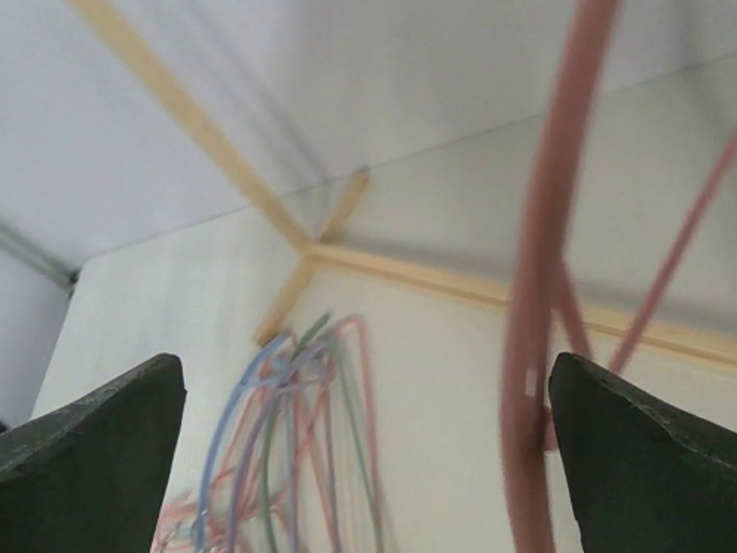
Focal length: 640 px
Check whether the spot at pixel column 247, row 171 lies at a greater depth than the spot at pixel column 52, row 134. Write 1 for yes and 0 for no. 0
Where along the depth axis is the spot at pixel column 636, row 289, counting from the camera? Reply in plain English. The distance from the camera to the spot at pixel column 636, row 289 is 62.0 cm.
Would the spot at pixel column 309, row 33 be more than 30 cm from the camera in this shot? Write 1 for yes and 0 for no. 1
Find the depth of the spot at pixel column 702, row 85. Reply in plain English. The distance between the camera and the spot at pixel column 702, row 85 comes out to 71.5 cm.
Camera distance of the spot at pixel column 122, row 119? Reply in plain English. The camera sees the spot at pixel column 122, row 119 at a depth of 84.6 cm.
